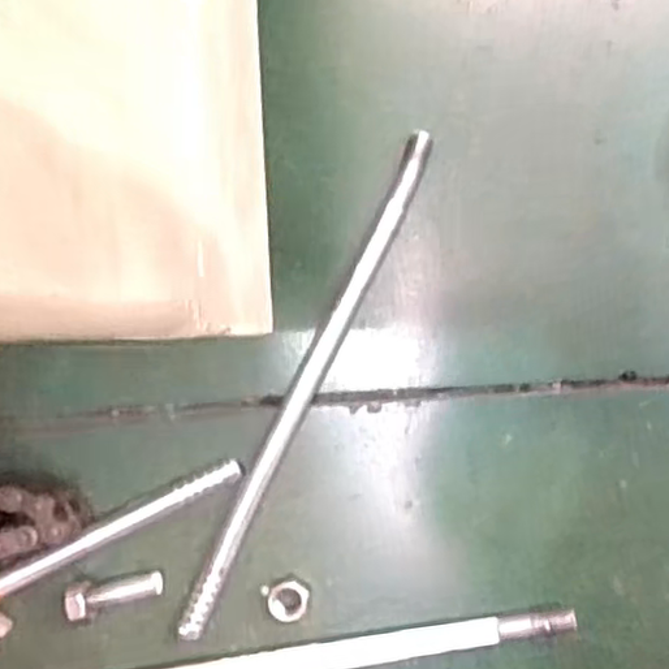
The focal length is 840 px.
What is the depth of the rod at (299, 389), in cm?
38.9
